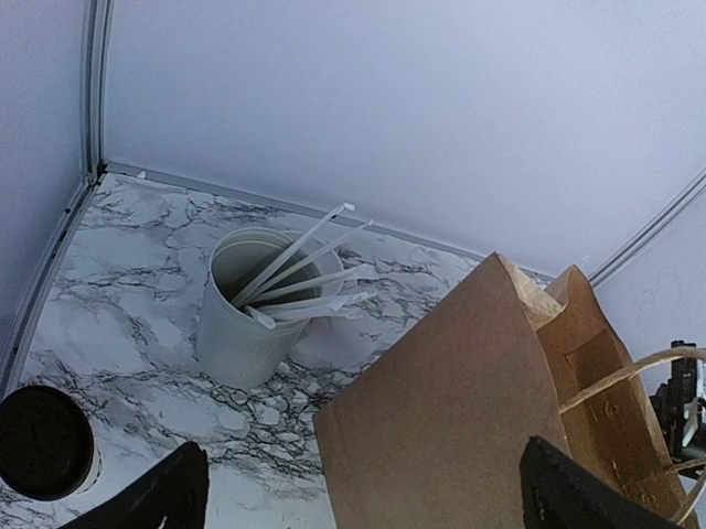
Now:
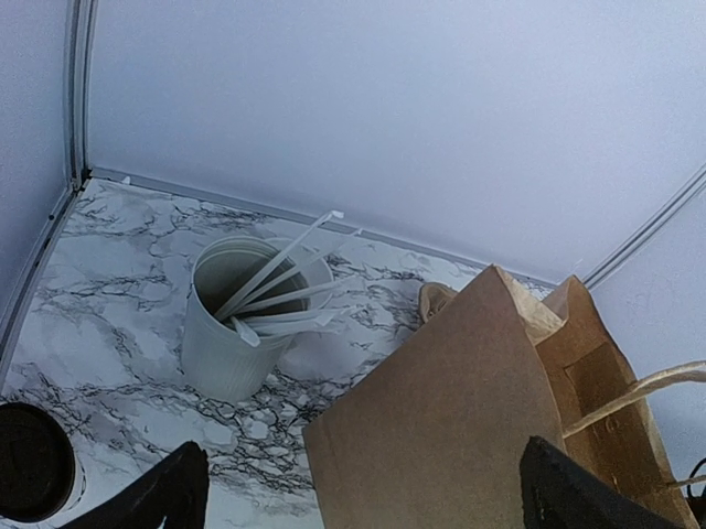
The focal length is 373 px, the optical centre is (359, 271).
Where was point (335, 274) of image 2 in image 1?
[346, 267]
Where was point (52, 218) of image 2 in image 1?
[68, 212]
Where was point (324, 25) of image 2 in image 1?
[336, 25]
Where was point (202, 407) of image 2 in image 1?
[216, 393]
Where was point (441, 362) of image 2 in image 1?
[447, 344]
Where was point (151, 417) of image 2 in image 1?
[166, 402]
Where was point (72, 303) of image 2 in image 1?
[89, 293]
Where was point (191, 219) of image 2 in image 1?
[205, 213]
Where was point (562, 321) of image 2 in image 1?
[561, 306]
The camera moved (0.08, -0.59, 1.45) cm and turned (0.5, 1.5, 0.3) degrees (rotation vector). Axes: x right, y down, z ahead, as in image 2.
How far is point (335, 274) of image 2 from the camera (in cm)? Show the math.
Match in image 1: (346, 267)
Lens distortion: small
Without the rotation = (346, 267) rotated by (-0.5, -1.5, -0.3) degrees = (336, 270)
Disparity in y = 270 - 274 = -4 px, too small to triangulate
Depth by eye ≈ 56.6 cm
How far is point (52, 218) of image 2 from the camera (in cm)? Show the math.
Match in image 1: (68, 212)
Lens distortion: too large to triangulate
Depth by eye ≈ 43.4 cm
